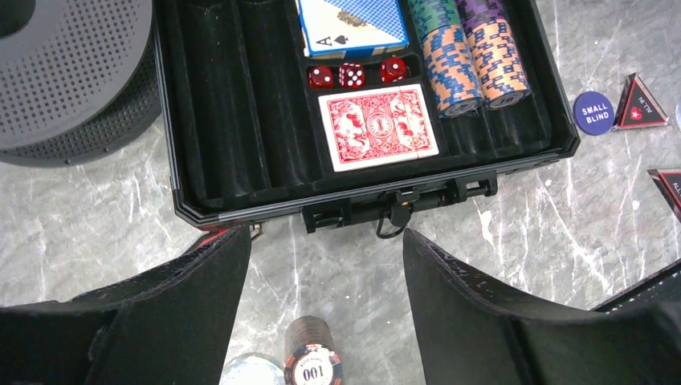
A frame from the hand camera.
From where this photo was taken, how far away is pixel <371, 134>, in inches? It's about 11.1 inches away.
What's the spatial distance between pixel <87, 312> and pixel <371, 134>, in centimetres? I get 24.7 centimetres.
